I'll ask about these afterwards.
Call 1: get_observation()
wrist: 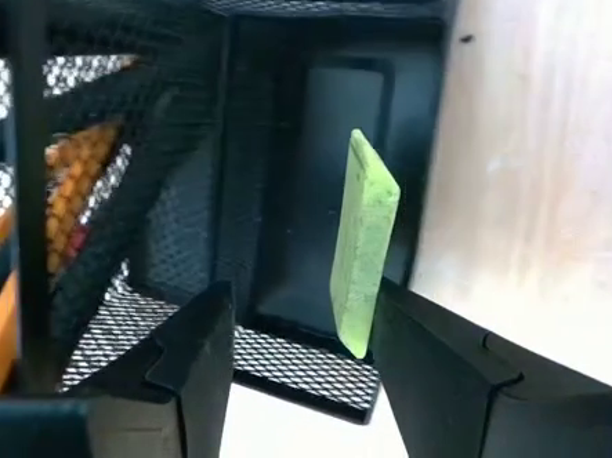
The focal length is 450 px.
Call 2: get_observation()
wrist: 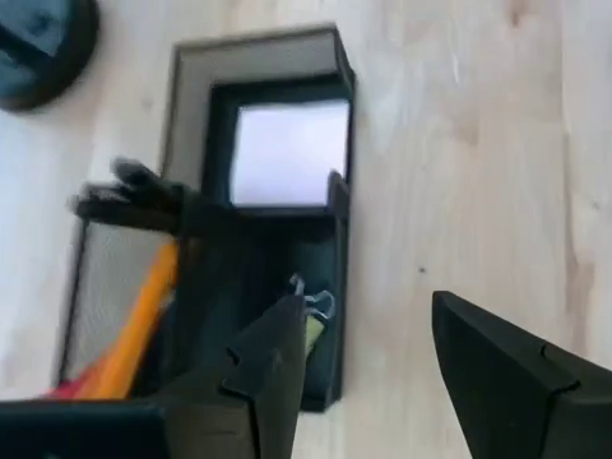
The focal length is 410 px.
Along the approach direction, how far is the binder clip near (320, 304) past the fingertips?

~12.1 centimeters.

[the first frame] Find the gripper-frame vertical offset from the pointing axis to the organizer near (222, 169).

Up by 1.7 centimeters.

